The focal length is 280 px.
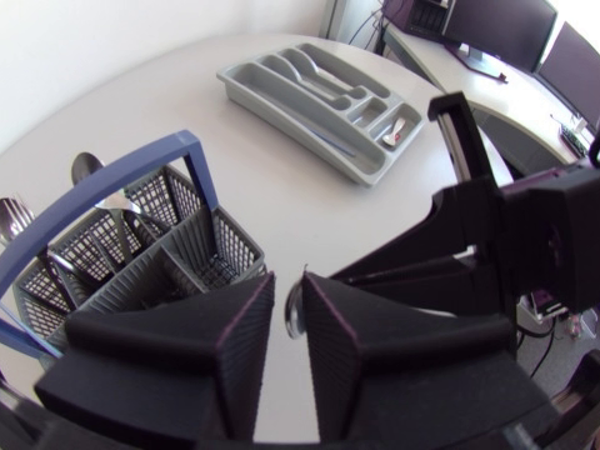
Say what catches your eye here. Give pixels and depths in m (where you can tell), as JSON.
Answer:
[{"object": "blue handle", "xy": [75, 204], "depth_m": 0.120}, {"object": "grey organizer", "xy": [311, 93]}]

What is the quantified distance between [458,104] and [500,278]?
0.089 metres

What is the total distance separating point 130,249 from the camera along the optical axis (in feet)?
0.848

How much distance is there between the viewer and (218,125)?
0.471 meters

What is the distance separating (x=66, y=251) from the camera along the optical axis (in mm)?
207

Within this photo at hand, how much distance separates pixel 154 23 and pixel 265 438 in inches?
33.20

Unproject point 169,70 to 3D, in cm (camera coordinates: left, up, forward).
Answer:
(30.9, 36.3, 54.9)

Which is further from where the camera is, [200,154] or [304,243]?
[304,243]

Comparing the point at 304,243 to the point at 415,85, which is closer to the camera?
the point at 304,243

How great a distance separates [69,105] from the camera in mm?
445

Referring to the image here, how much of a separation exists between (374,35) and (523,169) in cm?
148.0

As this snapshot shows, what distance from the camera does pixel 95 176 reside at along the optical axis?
132 mm

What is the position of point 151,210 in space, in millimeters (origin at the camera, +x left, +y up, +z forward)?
(164, 14, 284)

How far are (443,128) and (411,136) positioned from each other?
407mm

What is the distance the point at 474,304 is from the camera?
11.2 centimetres

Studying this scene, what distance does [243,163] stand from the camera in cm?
43.4

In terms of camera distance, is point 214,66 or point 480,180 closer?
point 480,180

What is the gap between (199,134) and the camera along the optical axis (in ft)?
1.480
